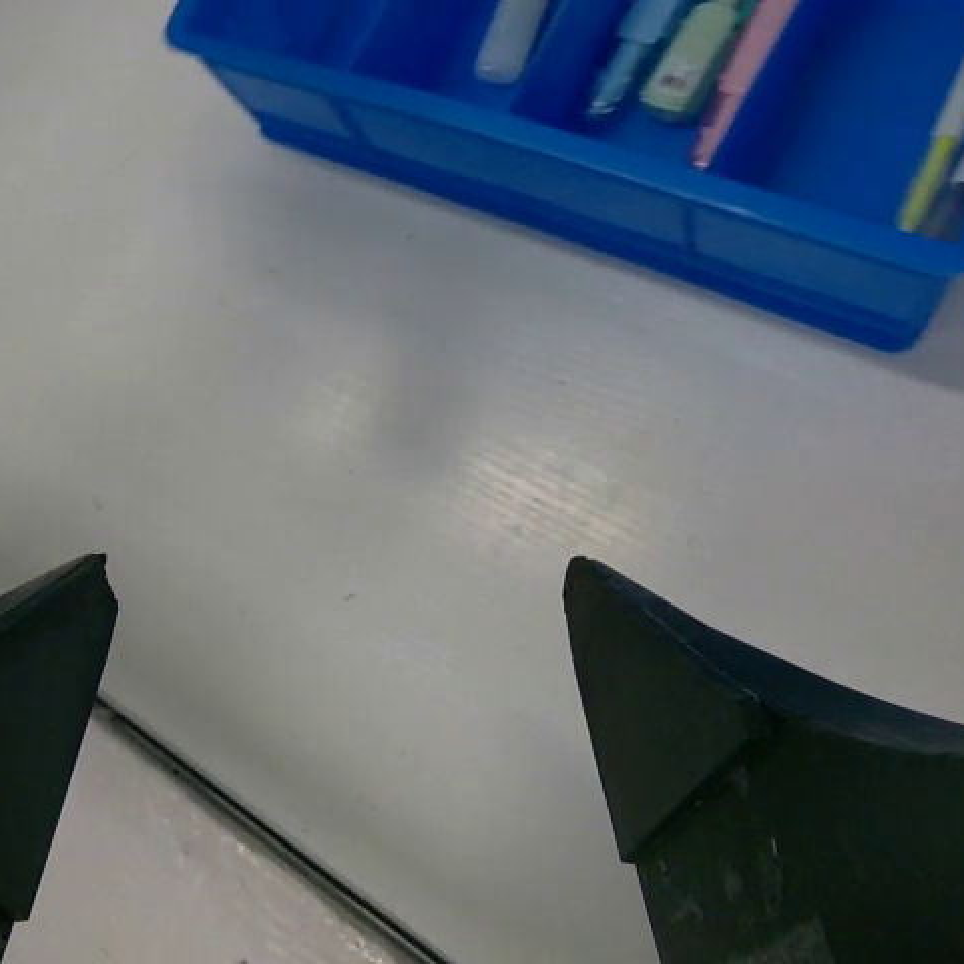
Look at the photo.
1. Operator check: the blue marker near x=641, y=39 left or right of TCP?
right
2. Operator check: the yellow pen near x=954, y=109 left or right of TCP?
right
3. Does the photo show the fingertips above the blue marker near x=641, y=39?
no
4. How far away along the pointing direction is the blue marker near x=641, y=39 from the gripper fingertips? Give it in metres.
0.285 metres
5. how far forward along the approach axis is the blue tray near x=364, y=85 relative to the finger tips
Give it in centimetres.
24.3 centimetres
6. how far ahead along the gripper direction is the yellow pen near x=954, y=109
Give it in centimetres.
21.3 centimetres
